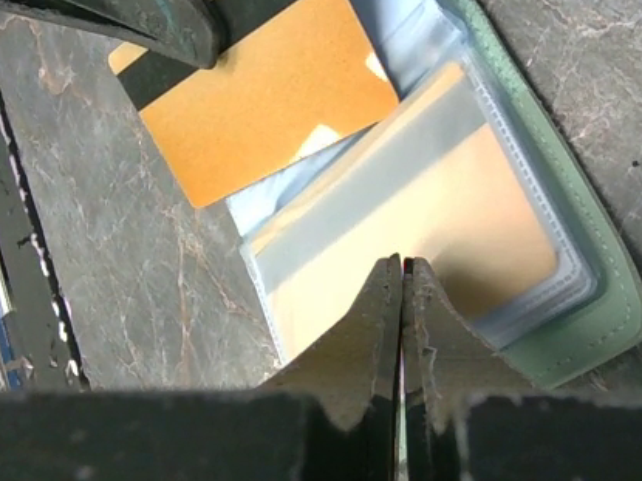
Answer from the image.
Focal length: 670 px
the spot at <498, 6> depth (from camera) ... 14.6 centimeters
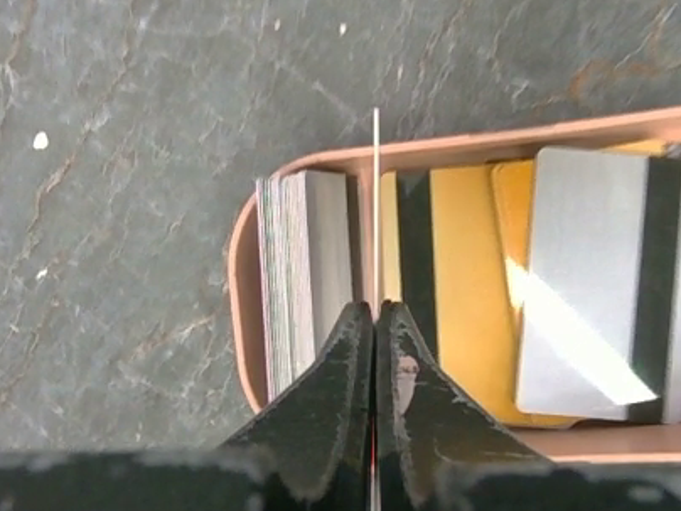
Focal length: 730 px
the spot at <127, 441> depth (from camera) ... 30.6 centimeters
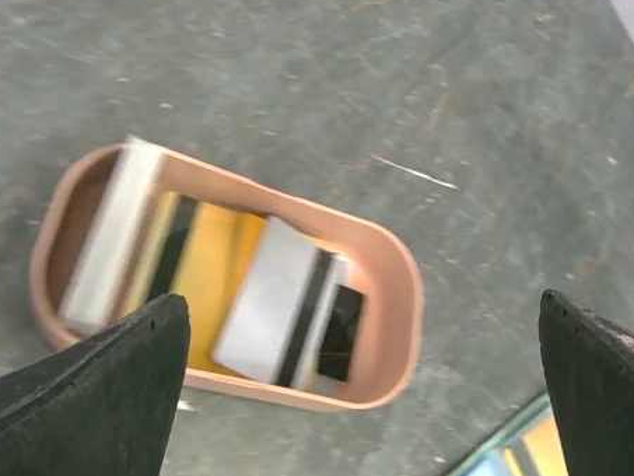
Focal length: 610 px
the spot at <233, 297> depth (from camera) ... 31.1 centimeters
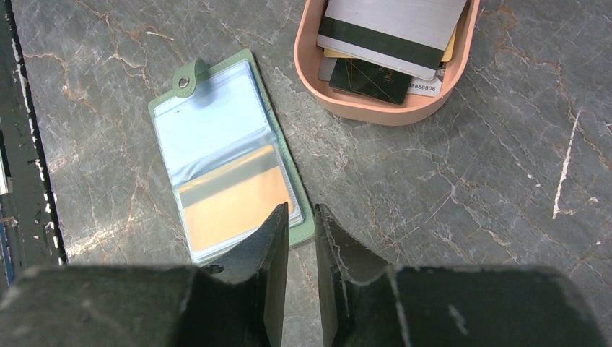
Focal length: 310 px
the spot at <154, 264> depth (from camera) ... 25.7 centimeters
